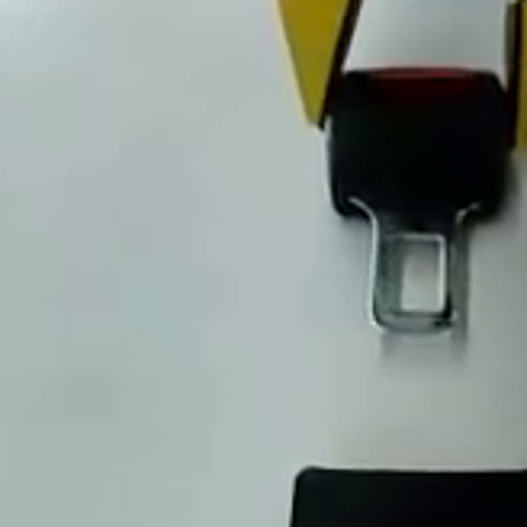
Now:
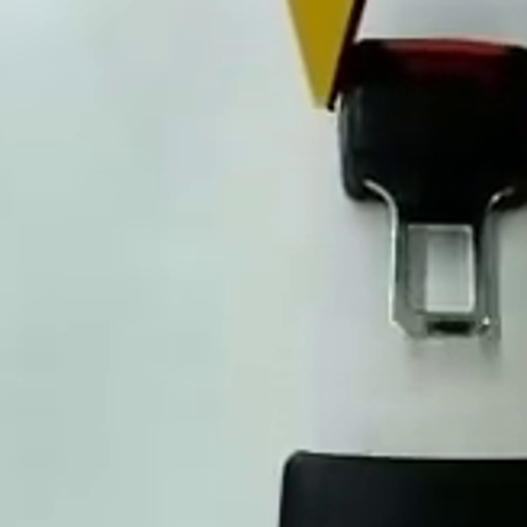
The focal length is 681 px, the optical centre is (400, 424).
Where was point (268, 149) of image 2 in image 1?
[269, 178]
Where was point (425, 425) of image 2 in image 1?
[422, 433]
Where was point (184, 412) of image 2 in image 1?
[192, 424]
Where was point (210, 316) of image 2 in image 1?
[216, 334]
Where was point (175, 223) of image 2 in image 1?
[182, 247]
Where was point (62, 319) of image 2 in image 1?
[74, 338]
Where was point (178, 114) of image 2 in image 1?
[183, 145]
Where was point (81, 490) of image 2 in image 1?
[93, 498]
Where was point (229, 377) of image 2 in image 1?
[235, 390]
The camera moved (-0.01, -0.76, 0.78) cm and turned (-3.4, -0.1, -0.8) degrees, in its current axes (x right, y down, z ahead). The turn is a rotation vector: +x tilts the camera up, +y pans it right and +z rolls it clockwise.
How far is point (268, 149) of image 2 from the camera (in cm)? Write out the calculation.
In image 1: (269, 178)
Lens distortion: too large to triangulate
Depth ≈ 17.9 cm
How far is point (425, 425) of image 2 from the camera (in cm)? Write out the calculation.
In image 1: (422, 433)
Lens distortion: small
With the camera's turn undone = (422, 433) rotated by (3.4, 0.1, 0.8) degrees = (423, 393)
Parallax in y = 393 − 425 = -32 px
Pixels from centre = 393 − 424 = -31 px
Depth = (focal length × move down − pixels from centre × move ahead) / parallax = (681 × (-0.76) − (-31) × 0.78) / (-32) = (-517.56 − (-24.18)) / (-32) = -493.38 / (-32) = 15.4 cm
